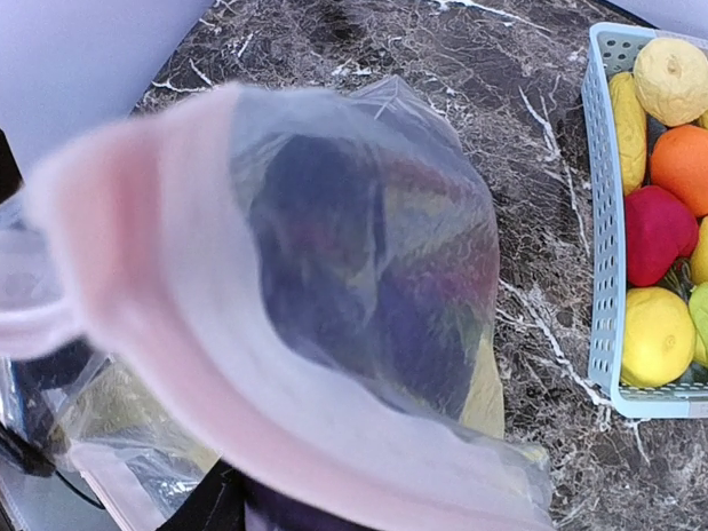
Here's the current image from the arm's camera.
Camera-wise, point (607, 307) or point (437, 82), which is closer? Use a full sentence. The nearer to the camera, of point (607, 307) and point (437, 82), is point (607, 307).
At what distance from the camera does point (474, 65) appear? Use a full sentence. In this image, the depth of point (474, 65) is roughly 13.6 in.
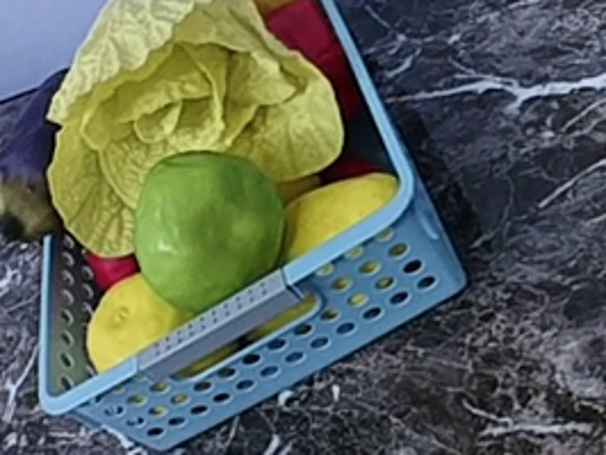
At what distance from the camera does point (456, 219) appear? Use a full sentence. In this image, the depth of point (456, 219) is roughly 15.7 in.
